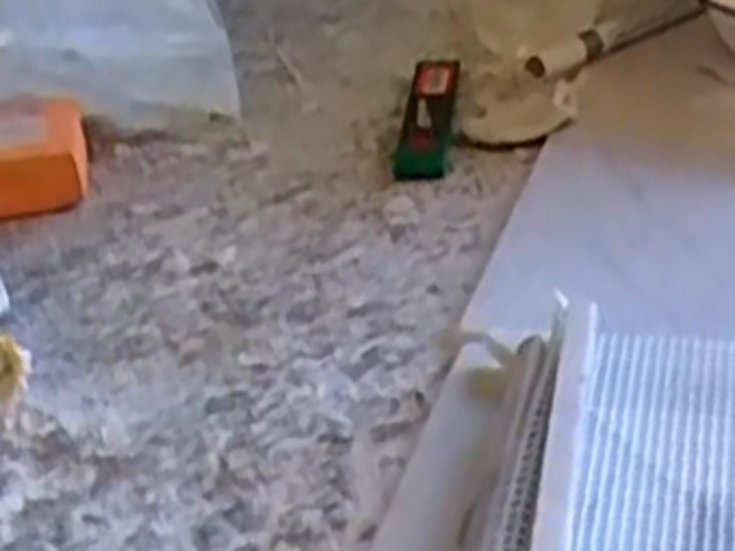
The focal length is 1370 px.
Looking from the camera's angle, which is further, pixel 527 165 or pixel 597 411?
pixel 527 165

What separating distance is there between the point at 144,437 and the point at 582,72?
302 millimetres

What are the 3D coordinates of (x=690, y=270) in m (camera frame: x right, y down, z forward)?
(0.124, -0.002, 0.520)

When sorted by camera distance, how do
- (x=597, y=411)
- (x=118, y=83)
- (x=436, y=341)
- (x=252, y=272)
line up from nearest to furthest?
(x=597, y=411)
(x=436, y=341)
(x=252, y=272)
(x=118, y=83)

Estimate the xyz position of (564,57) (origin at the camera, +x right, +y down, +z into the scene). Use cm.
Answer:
(9.8, -10.8, 67.8)

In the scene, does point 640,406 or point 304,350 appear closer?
point 640,406

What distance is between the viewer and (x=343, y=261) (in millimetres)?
574

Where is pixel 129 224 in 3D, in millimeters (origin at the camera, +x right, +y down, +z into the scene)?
(-105, -22, 613)

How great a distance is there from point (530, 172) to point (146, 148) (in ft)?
0.620

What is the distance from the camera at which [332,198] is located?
24.37 inches

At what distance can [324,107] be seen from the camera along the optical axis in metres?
0.700

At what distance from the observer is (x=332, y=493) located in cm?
45.3

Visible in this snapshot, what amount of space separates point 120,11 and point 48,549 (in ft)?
1.159

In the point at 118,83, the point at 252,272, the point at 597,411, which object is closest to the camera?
the point at 597,411

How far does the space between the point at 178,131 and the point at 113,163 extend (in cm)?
3.6

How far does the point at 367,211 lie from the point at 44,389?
0.546 feet

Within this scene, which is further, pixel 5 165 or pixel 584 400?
pixel 5 165

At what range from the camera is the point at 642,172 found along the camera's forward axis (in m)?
0.588

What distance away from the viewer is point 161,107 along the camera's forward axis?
26.94 inches

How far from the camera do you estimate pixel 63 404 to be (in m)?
0.508

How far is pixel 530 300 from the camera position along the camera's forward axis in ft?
1.646

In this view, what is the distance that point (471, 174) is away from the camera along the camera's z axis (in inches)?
24.41

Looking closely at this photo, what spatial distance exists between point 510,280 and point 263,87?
255 mm
